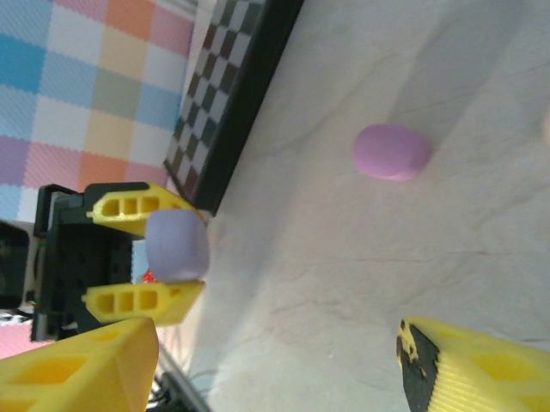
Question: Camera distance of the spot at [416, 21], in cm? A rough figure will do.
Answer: 28 centimetres

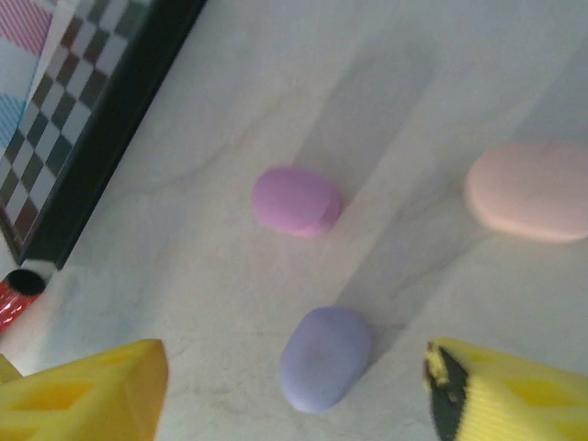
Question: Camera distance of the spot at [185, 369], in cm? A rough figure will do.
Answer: 28 centimetres

